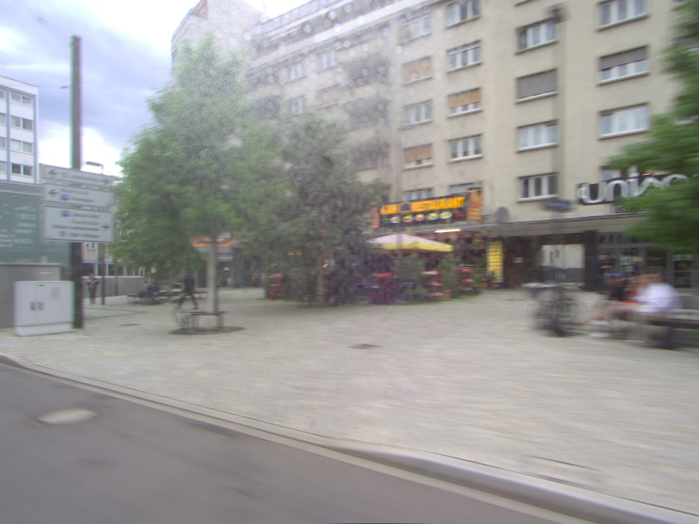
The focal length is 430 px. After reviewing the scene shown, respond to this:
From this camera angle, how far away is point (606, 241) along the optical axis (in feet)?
85.4

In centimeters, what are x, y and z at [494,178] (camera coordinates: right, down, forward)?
(869, -479, 2518)

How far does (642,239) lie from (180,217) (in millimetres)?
11082

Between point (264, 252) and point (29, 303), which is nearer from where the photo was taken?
point (29, 303)

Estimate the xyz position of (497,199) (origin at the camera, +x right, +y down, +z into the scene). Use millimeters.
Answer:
(8836, -3569, 25039)

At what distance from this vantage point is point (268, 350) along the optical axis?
28.2 feet

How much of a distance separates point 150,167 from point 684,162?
12.0 metres

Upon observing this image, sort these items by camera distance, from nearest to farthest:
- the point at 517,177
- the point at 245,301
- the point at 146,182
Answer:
the point at 146,182
the point at 245,301
the point at 517,177

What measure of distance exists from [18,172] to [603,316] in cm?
6803

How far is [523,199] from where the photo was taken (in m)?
24.4

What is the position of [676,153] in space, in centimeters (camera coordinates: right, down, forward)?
(654, -209, 823)

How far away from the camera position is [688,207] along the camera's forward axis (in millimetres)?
7670

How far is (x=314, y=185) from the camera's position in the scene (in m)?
16.1

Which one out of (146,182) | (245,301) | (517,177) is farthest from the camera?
(517,177)

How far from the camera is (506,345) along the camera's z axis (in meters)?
8.34

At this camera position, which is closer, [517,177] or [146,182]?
[146,182]

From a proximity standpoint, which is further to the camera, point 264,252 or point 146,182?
point 264,252

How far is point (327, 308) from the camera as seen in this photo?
676 inches

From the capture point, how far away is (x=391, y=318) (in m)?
13.3

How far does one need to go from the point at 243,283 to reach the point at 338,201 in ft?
68.2

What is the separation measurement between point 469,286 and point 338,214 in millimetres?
8083

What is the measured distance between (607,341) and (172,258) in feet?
67.8

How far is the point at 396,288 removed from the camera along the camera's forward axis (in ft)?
64.7
